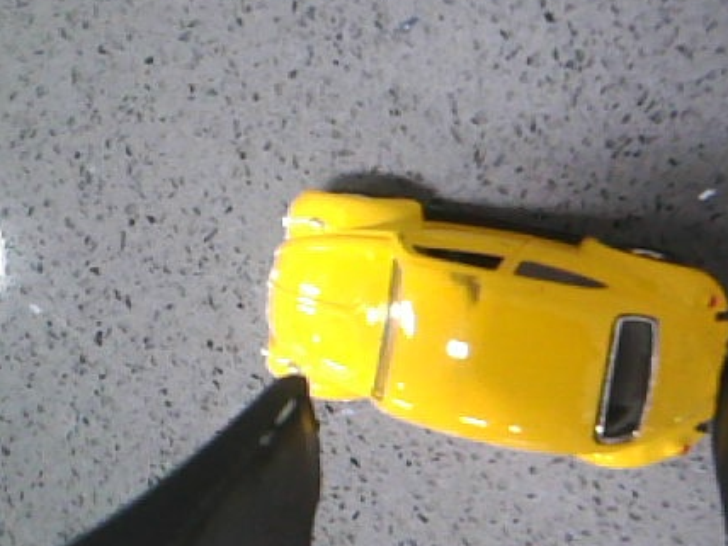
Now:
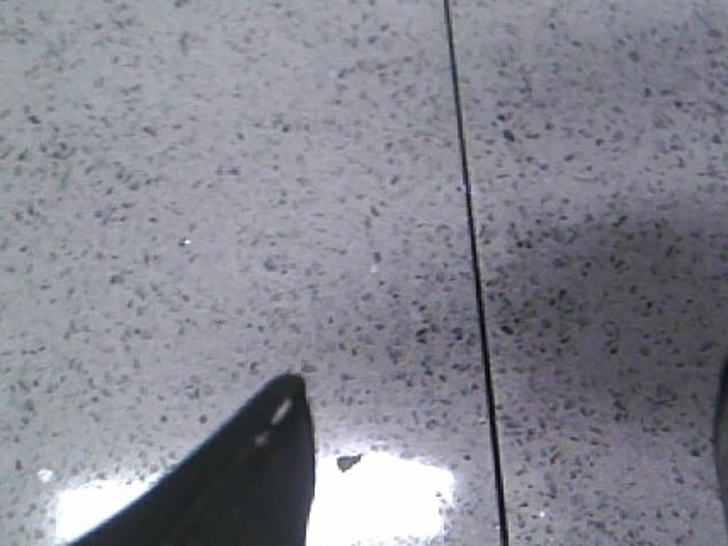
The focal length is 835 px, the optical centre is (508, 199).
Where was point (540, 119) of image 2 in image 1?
out of view
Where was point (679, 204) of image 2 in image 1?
out of view
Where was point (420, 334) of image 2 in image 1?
out of view
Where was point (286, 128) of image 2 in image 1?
out of view
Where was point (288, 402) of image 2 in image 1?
on the gripper
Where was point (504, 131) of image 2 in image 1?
out of view
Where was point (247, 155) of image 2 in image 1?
out of view
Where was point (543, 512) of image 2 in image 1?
out of view
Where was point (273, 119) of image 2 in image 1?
out of view
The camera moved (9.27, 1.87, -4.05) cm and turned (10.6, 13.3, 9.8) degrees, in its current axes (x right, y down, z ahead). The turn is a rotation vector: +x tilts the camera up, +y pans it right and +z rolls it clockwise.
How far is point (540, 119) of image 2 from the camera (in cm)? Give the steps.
Match in image 1: out of view, so can't triangulate
Depth by eye: about 24.1 cm
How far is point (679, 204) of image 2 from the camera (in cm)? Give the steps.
Match in image 1: out of view, so can't triangulate
Depth by eye: about 23.9 cm
